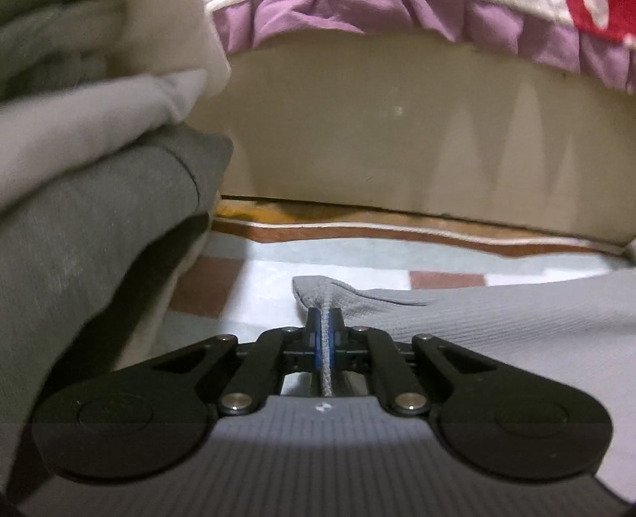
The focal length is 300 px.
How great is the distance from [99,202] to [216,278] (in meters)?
0.145

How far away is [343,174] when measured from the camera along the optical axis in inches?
11.78

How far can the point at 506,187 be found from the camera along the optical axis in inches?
10.45

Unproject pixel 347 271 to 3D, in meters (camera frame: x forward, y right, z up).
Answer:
(0.243, 0.021, -0.015)

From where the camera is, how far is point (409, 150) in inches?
10.56

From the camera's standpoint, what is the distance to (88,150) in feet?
0.290

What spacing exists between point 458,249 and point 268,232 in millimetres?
183

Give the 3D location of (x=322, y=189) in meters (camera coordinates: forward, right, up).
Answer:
(0.315, 0.001, 0.067)

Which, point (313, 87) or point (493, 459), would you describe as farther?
point (313, 87)

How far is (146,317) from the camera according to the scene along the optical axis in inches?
6.41

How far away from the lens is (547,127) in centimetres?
21.1

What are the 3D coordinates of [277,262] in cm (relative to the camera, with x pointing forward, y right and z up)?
(25.2, -3.8, -0.9)

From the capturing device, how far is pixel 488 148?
246 millimetres

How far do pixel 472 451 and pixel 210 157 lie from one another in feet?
0.702

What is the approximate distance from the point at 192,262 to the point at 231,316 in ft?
0.198

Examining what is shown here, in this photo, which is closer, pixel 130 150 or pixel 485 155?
pixel 130 150

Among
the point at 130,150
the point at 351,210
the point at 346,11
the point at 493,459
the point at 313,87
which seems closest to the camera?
the point at 493,459

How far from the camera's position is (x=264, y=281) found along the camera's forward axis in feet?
0.772

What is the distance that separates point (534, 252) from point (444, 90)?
0.186 metres

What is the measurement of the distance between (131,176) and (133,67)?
5.9cm

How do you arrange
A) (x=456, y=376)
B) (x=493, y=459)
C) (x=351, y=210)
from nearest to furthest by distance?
1. (x=493, y=459)
2. (x=456, y=376)
3. (x=351, y=210)

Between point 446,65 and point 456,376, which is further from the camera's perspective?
point 446,65

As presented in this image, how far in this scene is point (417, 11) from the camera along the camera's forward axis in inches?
6.71
